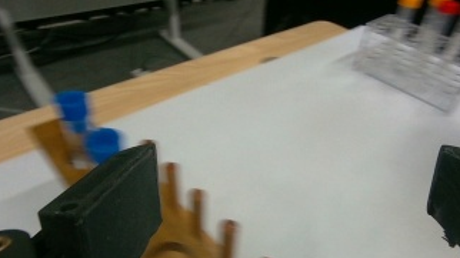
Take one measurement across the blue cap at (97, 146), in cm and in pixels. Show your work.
True size ≈ 1.5 cm
Edges: (86, 146), (119, 146)
Size in pixels = 119 - 86 = 33 px
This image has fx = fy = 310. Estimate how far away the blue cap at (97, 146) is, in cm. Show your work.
Depth = focal length × true size / size in pixels = 310 × 1.5 / 33 = 14.1 cm
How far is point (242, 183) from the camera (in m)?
0.294
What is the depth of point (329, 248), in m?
0.253
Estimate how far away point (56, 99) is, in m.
0.161
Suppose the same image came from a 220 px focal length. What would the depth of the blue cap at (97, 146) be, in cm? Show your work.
Depth = focal length × true size / size in pixels = 220 × 1.5 / 33 = 10.0 cm
